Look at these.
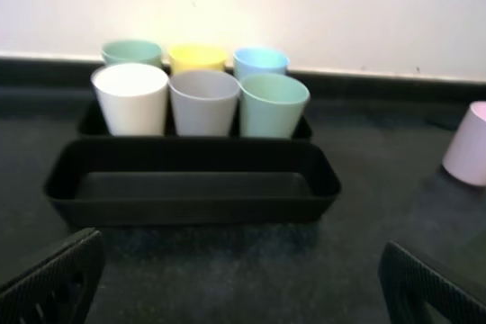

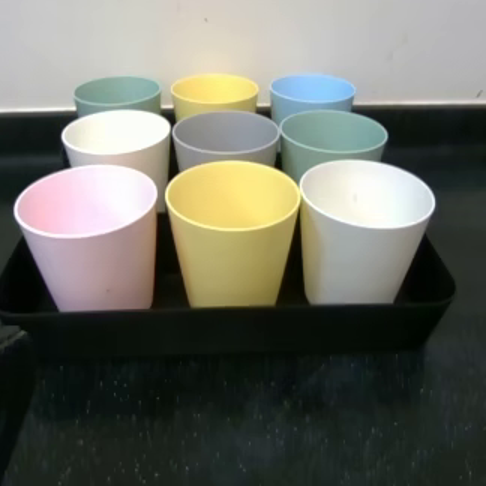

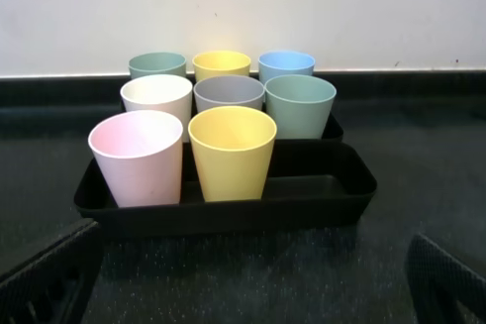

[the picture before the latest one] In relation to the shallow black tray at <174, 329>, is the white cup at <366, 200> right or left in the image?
Right
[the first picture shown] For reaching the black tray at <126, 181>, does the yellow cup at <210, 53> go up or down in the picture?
Down
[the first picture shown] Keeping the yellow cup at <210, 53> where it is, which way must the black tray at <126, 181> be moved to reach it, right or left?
Right
